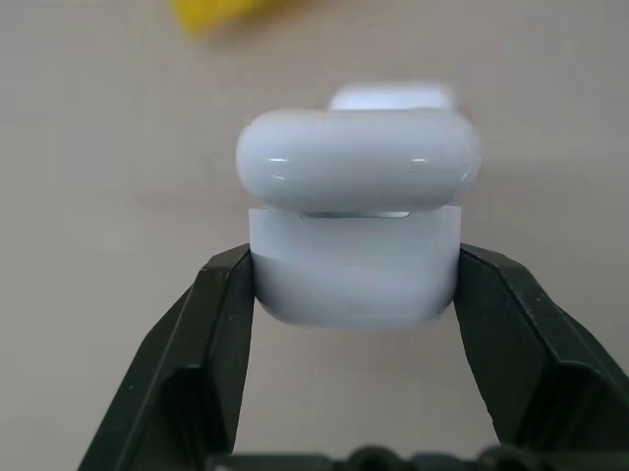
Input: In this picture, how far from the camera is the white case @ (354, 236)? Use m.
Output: 0.085
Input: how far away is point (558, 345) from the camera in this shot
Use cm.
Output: 6.2
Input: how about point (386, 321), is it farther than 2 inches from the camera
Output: yes
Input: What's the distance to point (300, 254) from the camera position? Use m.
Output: 0.087
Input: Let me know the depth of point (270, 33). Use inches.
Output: 6.7
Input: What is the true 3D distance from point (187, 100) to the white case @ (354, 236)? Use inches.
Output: 5.0
